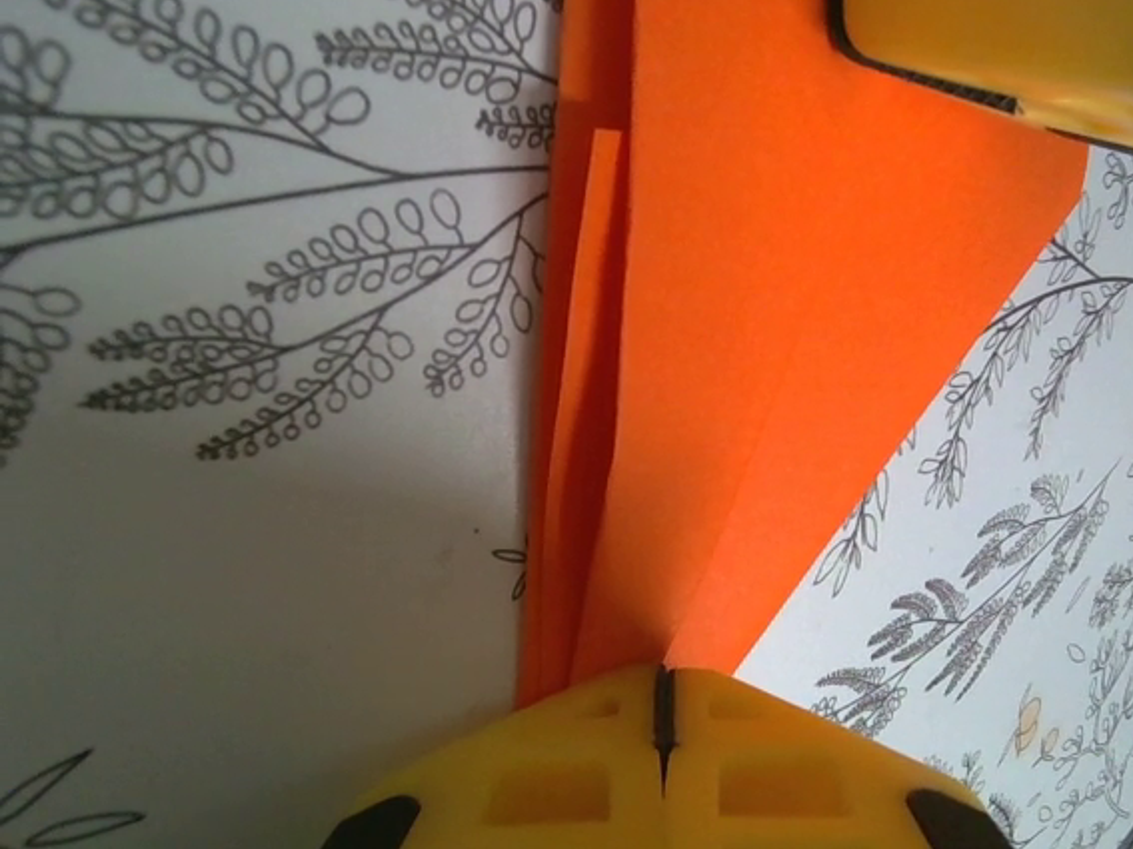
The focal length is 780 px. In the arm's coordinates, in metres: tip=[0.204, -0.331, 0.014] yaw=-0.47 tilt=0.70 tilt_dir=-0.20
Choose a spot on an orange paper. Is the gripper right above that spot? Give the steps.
Orange paper: pixel (836, 220)
Spot straight below the gripper: (650, 699)
Offset right in the picture ≈ 0.026 m
Offset up in the picture ≈ 0.056 m
Picture right, in the arm's axes = (cos(yaw), sin(yaw)) = (cos(-0.47), sin(-0.47)) = (0.892, -0.453)
Picture up, in the arm's axes = (-sin(yaw), cos(yaw)) = (0.453, 0.892)
Move = offset right × picture right + offset up × picture up = 0.026 × (0.892, -0.453) + 0.056 × (0.453, 0.892) = (0.049, 0.038) m
New position = tip + move = (0.204, -0.331) + (0.049, 0.038) = (0.253, -0.293) m
Distance to move = √(0.049² + 0.038²) = 0.062 m
Lined up (within 0.02 m)? 0.062 ≥ 0.02, so no
